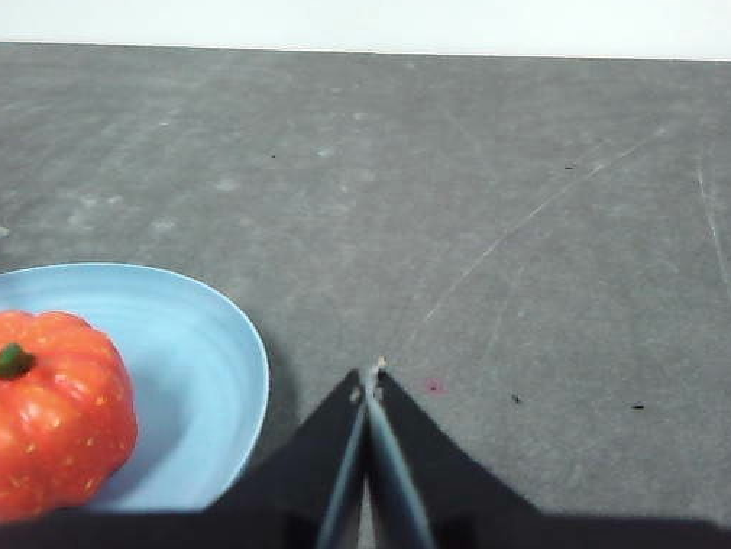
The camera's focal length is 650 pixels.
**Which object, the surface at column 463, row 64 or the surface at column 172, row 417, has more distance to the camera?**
The surface at column 463, row 64

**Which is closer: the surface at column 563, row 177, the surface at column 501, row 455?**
The surface at column 501, row 455

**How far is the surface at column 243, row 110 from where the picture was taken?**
About 58.5 cm

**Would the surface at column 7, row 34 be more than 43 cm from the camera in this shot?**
Yes

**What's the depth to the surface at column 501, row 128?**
About 55.0 cm

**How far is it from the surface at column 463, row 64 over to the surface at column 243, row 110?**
About 25.3 cm

